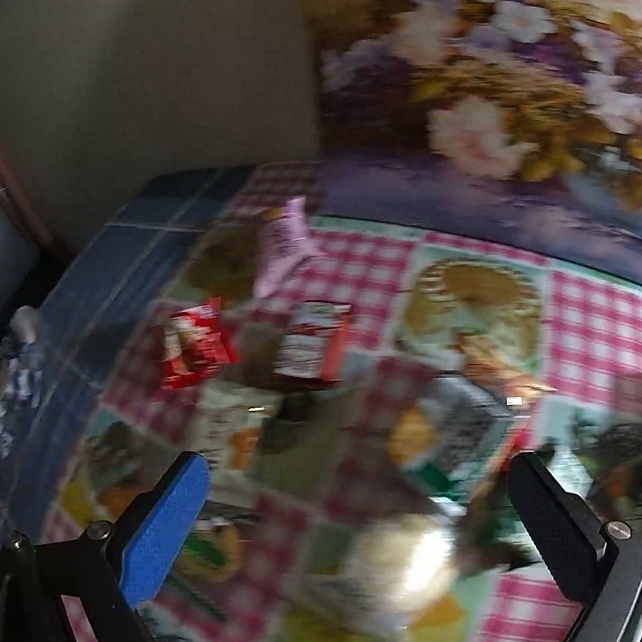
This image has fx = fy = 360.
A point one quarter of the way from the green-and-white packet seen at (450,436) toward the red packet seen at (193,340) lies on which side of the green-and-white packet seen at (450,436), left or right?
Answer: Left
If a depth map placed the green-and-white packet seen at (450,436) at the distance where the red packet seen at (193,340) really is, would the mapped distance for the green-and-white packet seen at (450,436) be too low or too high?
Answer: Too high
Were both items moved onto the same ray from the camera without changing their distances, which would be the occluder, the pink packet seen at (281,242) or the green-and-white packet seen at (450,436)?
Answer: The green-and-white packet
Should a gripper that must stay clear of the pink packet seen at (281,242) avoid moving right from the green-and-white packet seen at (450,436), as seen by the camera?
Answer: No
